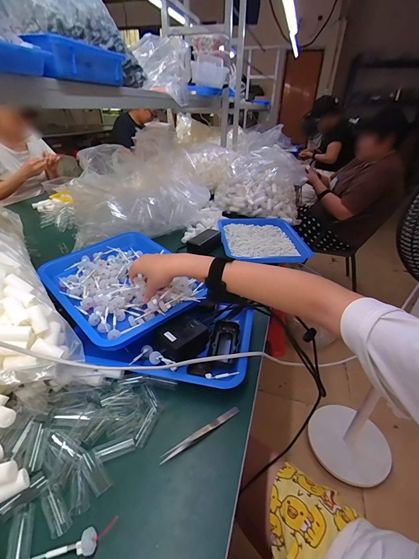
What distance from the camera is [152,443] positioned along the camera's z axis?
37.8cm

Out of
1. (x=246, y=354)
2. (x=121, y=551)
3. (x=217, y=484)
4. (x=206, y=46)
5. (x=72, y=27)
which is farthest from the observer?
(x=206, y=46)

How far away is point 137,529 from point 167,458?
0.247 ft

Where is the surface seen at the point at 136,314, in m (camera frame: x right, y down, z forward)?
(-0.137, 0.066, 0.516)

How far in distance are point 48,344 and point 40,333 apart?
22 millimetres

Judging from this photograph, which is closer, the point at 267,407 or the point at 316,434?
the point at 316,434

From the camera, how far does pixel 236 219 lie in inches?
43.64

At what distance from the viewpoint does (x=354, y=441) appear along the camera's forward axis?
107.2cm

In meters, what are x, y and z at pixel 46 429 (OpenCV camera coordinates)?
(-0.220, 0.202, 0.369)

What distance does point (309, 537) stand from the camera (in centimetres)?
45.6

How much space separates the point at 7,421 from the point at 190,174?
1.12 m

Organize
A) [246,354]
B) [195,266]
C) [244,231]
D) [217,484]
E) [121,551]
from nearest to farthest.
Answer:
1. [121,551]
2. [217,484]
3. [195,266]
4. [246,354]
5. [244,231]

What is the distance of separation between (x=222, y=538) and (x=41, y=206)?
132.0cm

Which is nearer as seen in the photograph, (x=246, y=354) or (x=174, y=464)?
(x=174, y=464)

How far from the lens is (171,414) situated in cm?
42.0

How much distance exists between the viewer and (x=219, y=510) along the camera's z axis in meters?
0.31

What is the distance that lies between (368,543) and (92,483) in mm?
419

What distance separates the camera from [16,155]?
1.40m

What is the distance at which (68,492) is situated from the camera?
1.051 ft

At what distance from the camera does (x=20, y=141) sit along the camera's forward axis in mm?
1405

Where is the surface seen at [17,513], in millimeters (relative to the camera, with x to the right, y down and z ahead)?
(-213, 260, 303)

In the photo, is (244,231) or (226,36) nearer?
(244,231)

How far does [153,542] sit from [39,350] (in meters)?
0.27
